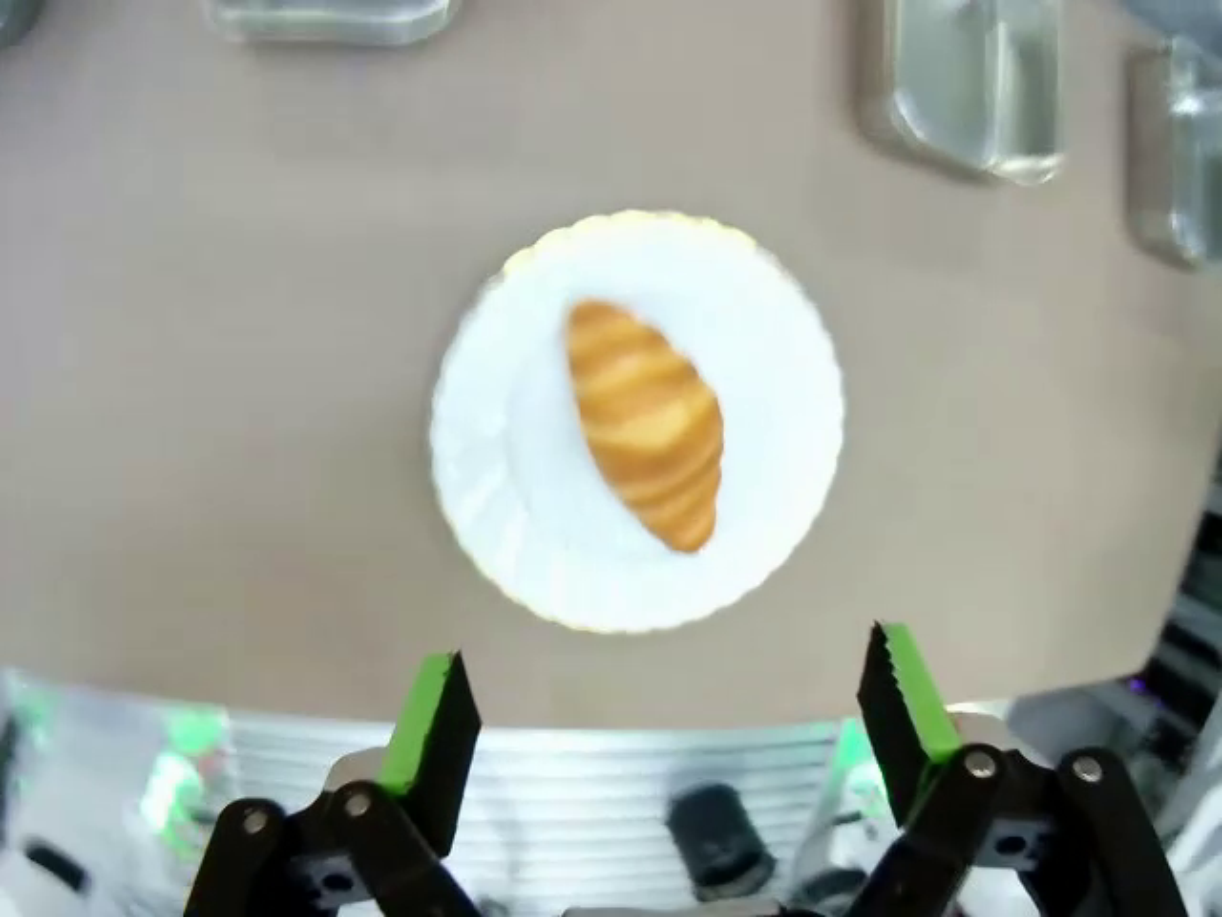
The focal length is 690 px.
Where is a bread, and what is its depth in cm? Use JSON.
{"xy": [646, 421], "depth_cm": 31.9}
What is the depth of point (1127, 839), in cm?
6.7
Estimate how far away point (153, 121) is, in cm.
27.1
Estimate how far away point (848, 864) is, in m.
0.70
